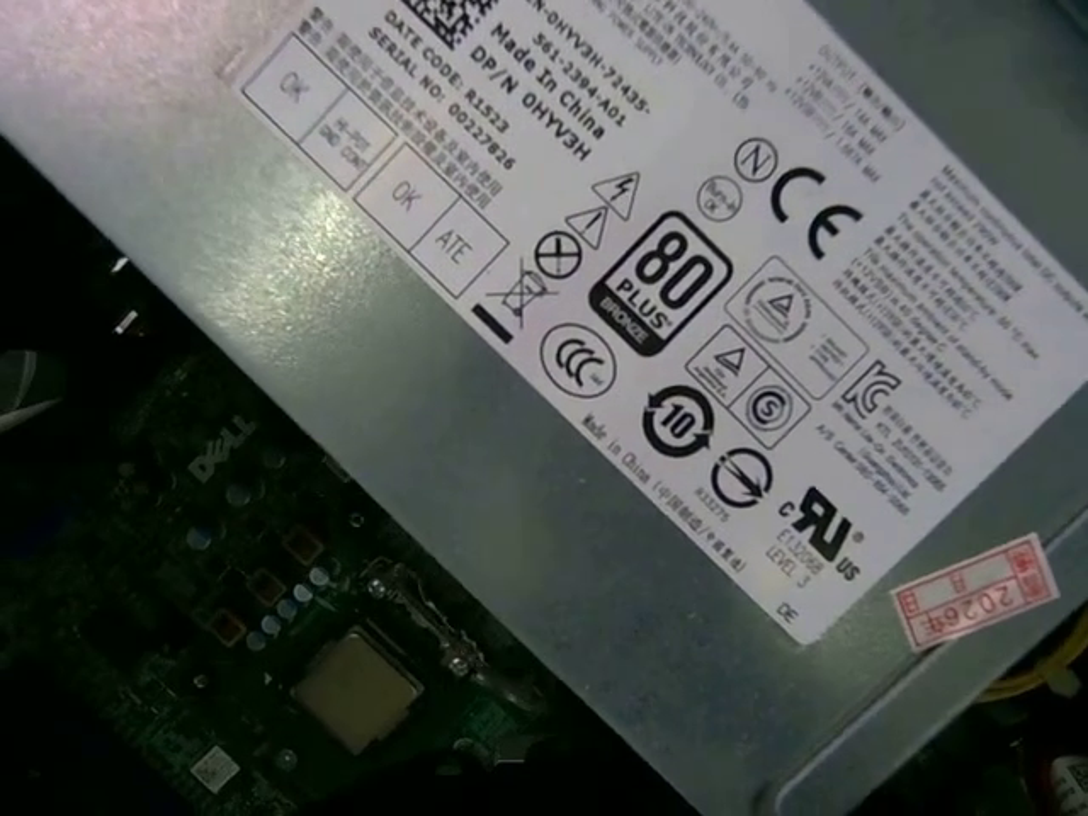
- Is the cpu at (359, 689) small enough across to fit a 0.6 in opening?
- no
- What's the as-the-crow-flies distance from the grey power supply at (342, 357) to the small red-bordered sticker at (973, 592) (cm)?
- 6.6 cm
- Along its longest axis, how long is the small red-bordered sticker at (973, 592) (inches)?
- 0.6 in
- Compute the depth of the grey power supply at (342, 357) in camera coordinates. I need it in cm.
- 6.5 cm
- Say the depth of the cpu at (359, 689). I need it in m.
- 0.210 m
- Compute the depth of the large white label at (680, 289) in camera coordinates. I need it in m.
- 0.063 m
